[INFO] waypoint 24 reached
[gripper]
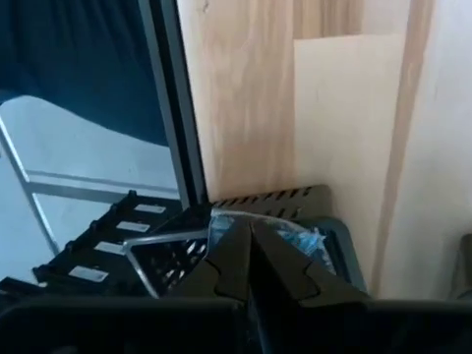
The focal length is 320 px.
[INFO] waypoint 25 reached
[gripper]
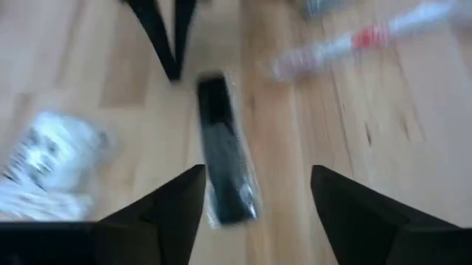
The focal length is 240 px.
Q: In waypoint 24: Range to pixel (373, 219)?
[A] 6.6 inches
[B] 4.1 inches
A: [A] 6.6 inches
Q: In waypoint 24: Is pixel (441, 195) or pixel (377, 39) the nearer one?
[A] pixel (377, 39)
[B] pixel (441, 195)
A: [A] pixel (377, 39)
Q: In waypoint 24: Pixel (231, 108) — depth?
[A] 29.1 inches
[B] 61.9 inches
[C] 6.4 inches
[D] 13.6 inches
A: [C] 6.4 inches
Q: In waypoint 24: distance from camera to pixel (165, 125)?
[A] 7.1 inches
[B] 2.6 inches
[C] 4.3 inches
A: [A] 7.1 inches
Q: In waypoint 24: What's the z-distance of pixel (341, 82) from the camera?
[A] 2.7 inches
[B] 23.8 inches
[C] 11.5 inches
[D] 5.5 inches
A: [D] 5.5 inches
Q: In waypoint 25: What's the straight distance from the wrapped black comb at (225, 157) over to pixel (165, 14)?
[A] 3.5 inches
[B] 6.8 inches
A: [B] 6.8 inches
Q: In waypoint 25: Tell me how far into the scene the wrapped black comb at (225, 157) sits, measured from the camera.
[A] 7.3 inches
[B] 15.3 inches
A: [A] 7.3 inches
